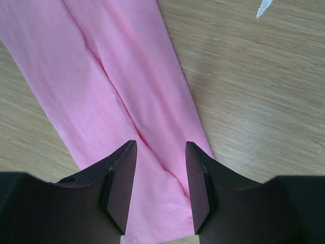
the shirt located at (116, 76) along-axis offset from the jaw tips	14.1 cm
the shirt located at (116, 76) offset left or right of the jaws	6.2 cm left
